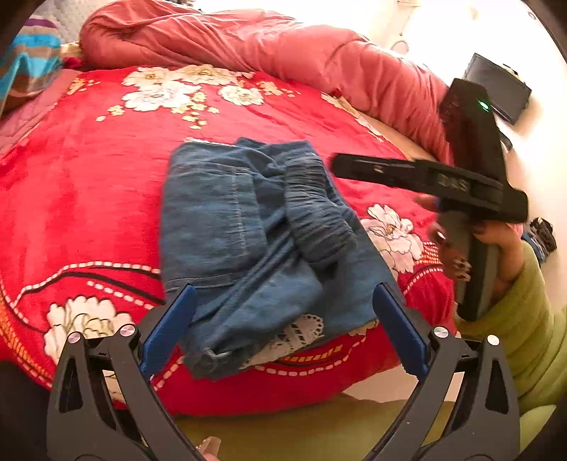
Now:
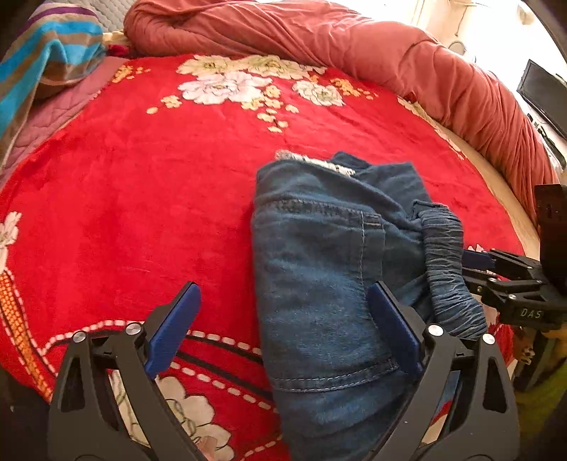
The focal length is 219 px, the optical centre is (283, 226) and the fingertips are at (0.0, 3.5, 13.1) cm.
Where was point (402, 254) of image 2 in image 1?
[266, 190]
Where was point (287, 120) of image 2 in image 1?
[206, 119]
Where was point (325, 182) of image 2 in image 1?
[214, 152]
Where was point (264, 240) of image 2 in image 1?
[164, 194]
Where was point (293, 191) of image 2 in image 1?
[188, 160]
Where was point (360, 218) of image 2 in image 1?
[232, 170]
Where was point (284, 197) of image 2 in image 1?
[179, 164]
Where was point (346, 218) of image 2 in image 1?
[220, 170]
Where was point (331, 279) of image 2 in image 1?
[203, 210]
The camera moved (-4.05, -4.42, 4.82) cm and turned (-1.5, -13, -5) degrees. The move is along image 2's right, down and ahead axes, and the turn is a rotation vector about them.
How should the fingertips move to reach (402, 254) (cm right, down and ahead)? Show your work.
Same point in image 1: (266, 190)
Lens distortion: too large to triangulate
Depth ≈ 12.4 cm
Right of the camera ≈ 7.6 cm
Down from the camera ≈ 1.7 cm
From the fingertips = (right, down, depth) − fingertips = (7.6, 1.7, 12.4) − (0.0, 3.5, 13.1) = (7.6, -1.8, -0.7) cm
Is that point where the fingertips would close? no
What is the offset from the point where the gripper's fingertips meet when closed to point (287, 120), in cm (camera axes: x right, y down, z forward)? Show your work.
Same point in image 1: (206, 119)
Lens distortion: too large to triangulate
Depth ≈ 26.5 cm
Right of the camera ≈ 0.5 cm
Down from the camera ≈ -14.0 cm
From the fingertips = (right, down, depth) − fingertips = (0.5, -14.0, 26.5) − (0.0, 3.5, 13.1) = (0.5, -17.5, 13.4) cm
Is that point where the fingertips would close? no
